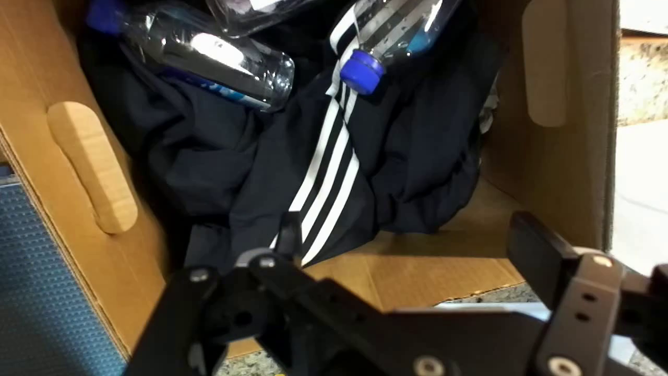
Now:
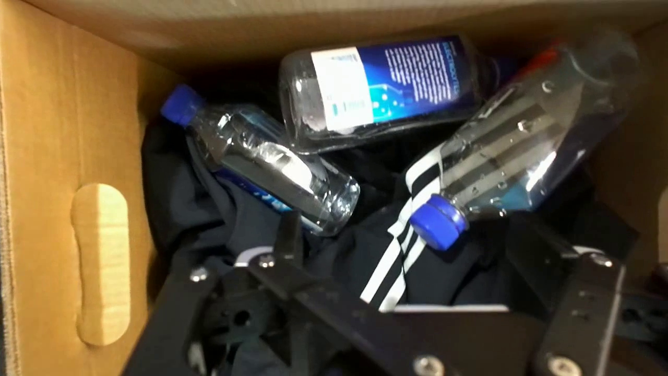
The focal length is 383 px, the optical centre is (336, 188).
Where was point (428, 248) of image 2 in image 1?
[359, 97]
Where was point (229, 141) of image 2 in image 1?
[164, 40]
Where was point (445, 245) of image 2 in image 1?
[371, 89]
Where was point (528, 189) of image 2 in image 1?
[426, 29]
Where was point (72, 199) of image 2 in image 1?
[46, 120]
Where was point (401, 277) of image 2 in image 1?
[343, 128]
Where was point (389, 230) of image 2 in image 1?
[327, 92]
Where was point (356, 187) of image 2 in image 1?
[290, 62]
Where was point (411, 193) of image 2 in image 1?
[337, 55]
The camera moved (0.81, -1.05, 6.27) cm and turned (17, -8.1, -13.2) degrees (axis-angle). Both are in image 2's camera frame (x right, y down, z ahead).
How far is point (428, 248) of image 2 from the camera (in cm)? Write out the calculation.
Match in image 1: (359, 97)
Lens distortion: small
Corrected for the turn = (359, 97) rotated by (-17, 8.1, 13.2) degrees = (420, 225)
Shift in y = 225 - 248 = -23 px
Pixels from centre = 225 - 188 = 37 px
Depth = (focal length · move down - pixels from centre · move ahead) / shift = (383 · (-1.05) - 37 · 6.27) / (-23) = (-402.15 - 231.99) / (-23) = -634.14 / (-23) = 27.6 cm
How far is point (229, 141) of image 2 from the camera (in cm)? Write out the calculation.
Match in image 1: (164, 40)
Lens distortion: small
Corrected for the turn = (164, 40) rotated by (-17, 8.1, 13.2) degrees = (256, 138)
Shift in x = 256 - 229 = 27 px
Pixels from centre = 256 - 336 = -80 px
Depth = (focal length · move right - pixels from centre · move ahead) / shift = (383 · 0.81 - (-80) · 6.27) / 27 = (310.23 - (-501.6)) / 27 = 811.83 / 27 = 30.1 cm
